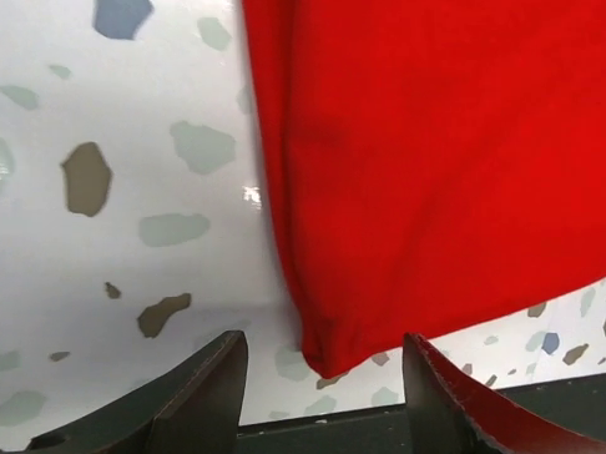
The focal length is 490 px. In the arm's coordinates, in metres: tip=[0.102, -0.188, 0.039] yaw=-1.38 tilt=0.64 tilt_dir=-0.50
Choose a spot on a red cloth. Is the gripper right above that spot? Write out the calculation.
Red cloth: pixel (495, 132)
Where the gripper would land: (295, 309)
Error right in the image: about 0.081 m
Error up in the image: about 0.057 m
Image right, in the arm's axes = (cos(yaw), sin(yaw)) = (cos(-1.38), sin(-1.38)) = (0.190, -0.982)
Image up, in the arm's axes = (-sin(yaw), cos(yaw)) = (0.982, 0.190)
Move = error right * image right + error up * image up = 0.081 * (0.190, -0.982) + 0.057 * (0.982, 0.190) = (0.071, -0.069) m
Goal = tip + move = (0.102, -0.188) + (0.071, -0.069) = (0.173, -0.257) m
Length of the move = sqrt(0.071^2 + (-0.069)^2) = 0.099 m
Lined up (within 0.02 m)? 0.099 >= 0.02, so no
